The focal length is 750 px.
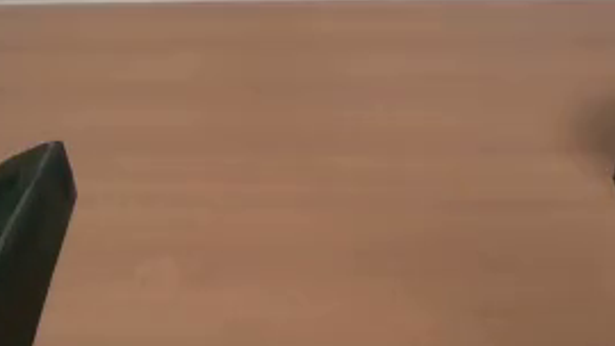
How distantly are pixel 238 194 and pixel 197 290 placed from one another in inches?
4.24

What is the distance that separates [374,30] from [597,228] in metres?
0.364

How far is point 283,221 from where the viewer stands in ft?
1.784

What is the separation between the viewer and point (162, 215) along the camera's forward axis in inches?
21.83

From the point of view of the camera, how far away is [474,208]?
552 mm

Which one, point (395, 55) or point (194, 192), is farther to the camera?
point (395, 55)

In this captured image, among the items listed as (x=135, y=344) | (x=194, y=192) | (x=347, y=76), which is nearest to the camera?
(x=135, y=344)

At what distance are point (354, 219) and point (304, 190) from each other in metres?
0.052

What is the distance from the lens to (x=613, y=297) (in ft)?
1.558

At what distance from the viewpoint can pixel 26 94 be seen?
0.713 metres

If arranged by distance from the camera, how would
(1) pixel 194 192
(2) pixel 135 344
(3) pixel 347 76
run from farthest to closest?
(3) pixel 347 76 → (1) pixel 194 192 → (2) pixel 135 344

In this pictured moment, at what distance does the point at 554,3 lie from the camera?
0.860 meters

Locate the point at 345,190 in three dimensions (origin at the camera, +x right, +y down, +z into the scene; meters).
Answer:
(0.028, 0.013, 0.573)

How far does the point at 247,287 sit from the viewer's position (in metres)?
0.488

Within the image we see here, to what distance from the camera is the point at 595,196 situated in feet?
1.843

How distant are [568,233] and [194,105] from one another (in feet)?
1.125

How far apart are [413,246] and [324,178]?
0.103 metres

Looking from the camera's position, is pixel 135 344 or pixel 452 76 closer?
pixel 135 344

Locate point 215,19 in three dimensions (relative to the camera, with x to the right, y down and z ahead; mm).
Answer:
(-104, -173, 842)

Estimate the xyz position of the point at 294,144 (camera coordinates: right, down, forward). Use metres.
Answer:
(-0.011, -0.024, 0.629)

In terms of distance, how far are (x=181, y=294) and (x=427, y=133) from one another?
0.265 m

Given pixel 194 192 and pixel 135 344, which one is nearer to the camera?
pixel 135 344

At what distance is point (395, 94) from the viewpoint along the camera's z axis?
69.5 cm
